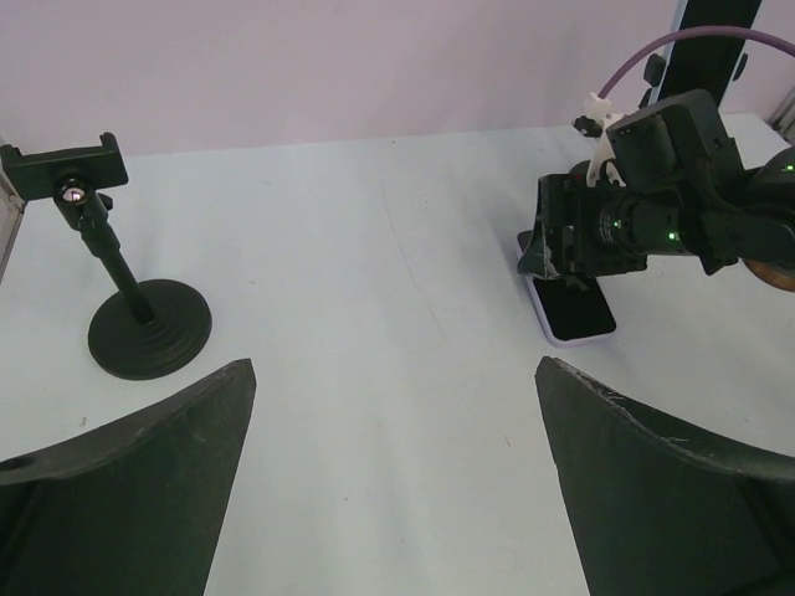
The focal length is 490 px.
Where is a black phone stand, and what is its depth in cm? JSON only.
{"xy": [153, 325], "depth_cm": 46.3}
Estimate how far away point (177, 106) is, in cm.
59.5
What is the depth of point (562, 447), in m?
0.13
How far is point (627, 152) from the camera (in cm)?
36.0
